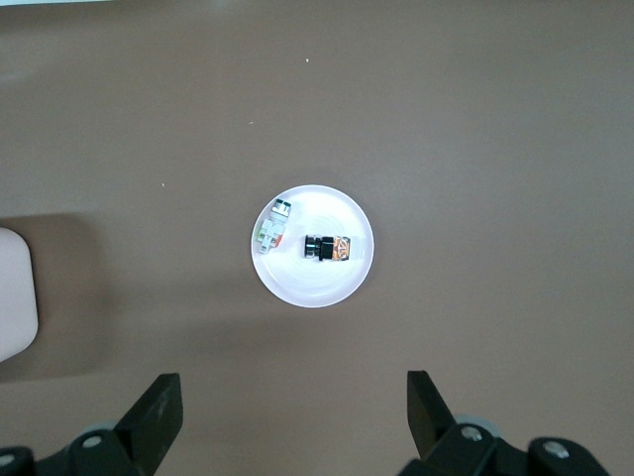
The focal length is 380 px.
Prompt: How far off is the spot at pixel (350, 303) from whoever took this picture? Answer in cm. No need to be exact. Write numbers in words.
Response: Sixty centimetres.

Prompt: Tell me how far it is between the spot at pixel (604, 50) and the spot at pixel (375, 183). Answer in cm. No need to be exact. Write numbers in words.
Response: Forty centimetres.

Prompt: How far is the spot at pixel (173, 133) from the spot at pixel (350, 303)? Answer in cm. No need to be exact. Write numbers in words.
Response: Thirty-eight centimetres.

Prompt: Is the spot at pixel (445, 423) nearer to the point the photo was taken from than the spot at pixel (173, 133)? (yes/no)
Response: Yes.

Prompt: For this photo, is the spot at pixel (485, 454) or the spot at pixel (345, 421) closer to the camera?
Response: The spot at pixel (485, 454).

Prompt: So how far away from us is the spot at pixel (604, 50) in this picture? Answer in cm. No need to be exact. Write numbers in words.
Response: Fifty-eight centimetres.

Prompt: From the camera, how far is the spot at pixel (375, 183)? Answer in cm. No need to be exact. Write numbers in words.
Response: Fifty-nine centimetres.

